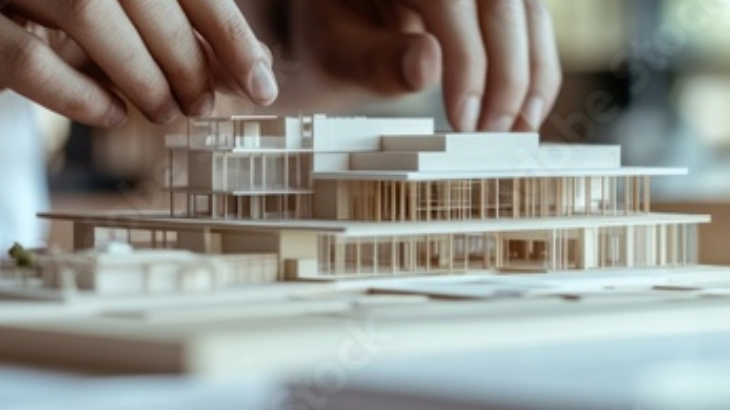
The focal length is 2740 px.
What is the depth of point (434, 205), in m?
0.839
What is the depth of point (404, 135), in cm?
84.4
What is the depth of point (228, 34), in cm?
77.2
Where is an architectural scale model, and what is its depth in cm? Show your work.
Location: (392, 205)
Edge pixels: (51, 217), (707, 217)
Apparent span = 707 - 51 = 656 px
Actual span ≈ 20.0 cm
Distance = focal length · actual span / apparent span = 2740 · 20.0 / 656 = 83.5 cm
